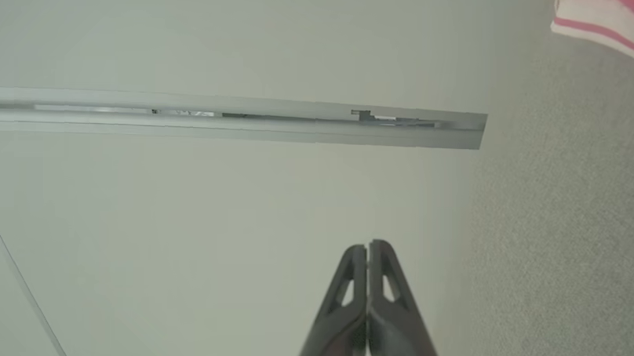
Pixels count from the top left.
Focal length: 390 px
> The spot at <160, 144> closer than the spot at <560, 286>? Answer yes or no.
no
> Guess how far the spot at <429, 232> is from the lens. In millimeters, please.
808 millimetres
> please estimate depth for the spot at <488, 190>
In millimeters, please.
369 millimetres
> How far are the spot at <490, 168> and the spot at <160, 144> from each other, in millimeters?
603 millimetres
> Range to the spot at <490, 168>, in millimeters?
368 millimetres
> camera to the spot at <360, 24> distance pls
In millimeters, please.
646 millimetres
